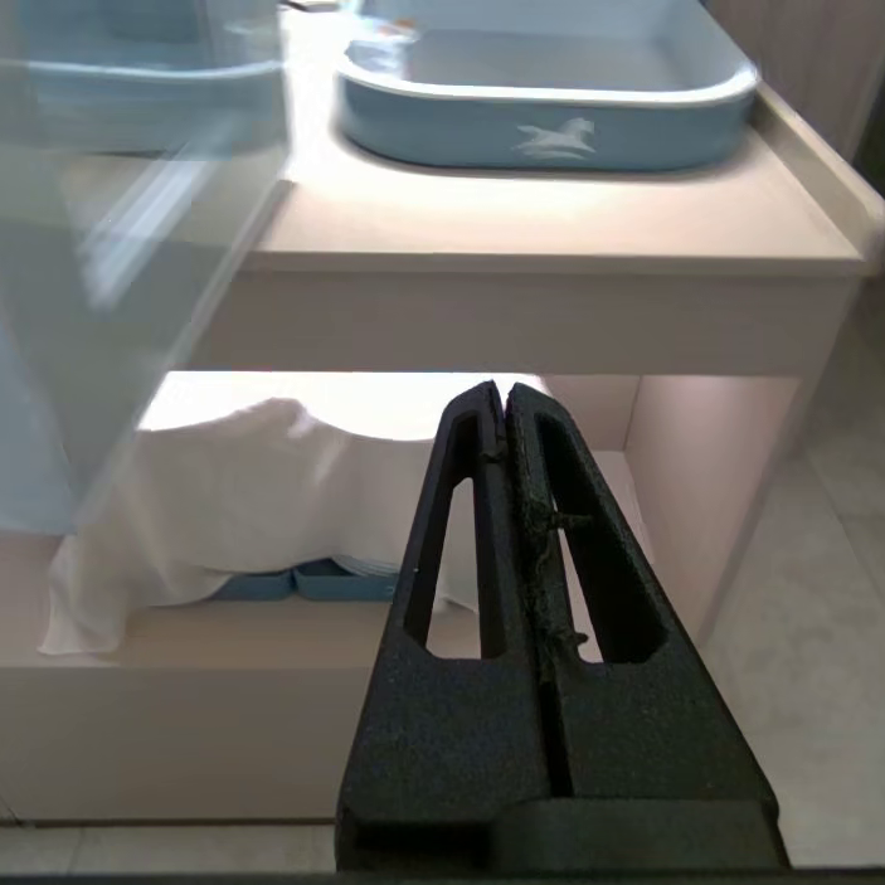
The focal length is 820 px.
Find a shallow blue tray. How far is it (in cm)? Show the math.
Position in the image: (546, 115)
Endpoints: (335, 86), (757, 86)
Size in the image = 757 - 335 = 422 px
Real size ~ 31.8 cm
Distance from the camera = focal length * real size / size in the image = 820 * 31.8 / 422 = 61.8 cm
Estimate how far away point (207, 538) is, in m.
0.838
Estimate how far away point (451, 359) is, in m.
0.581
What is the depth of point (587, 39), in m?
0.850
